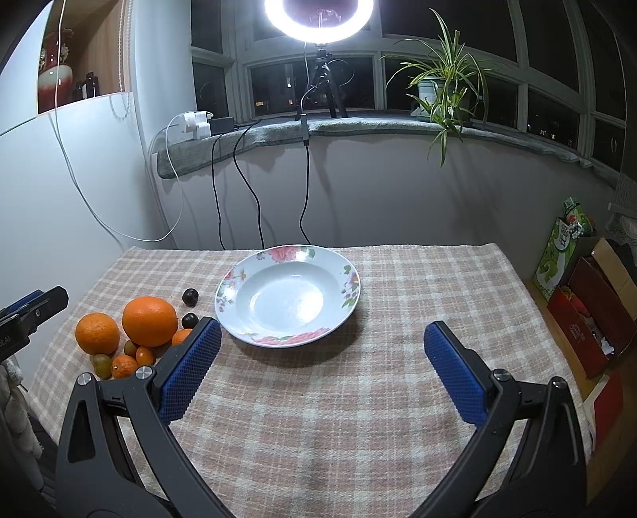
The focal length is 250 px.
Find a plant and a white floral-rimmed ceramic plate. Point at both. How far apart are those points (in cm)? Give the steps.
Plant: pixel (454, 65), depth ≈ 34.1 cm
White floral-rimmed ceramic plate: pixel (288, 295), depth ≈ 31.1 cm
Gap across the image ≈ 54.7 cm
Depth gap = 34.1 - 31.1 = 3.0 cm
Straight-line distance = √(gap across the image² + depth gap²) = √(54.7² + 3.0²) = 54.8 cm
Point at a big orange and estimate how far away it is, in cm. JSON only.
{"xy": [149, 320], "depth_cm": 22.6}
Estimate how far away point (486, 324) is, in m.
0.24
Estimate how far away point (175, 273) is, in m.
0.38
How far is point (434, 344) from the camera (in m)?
0.10
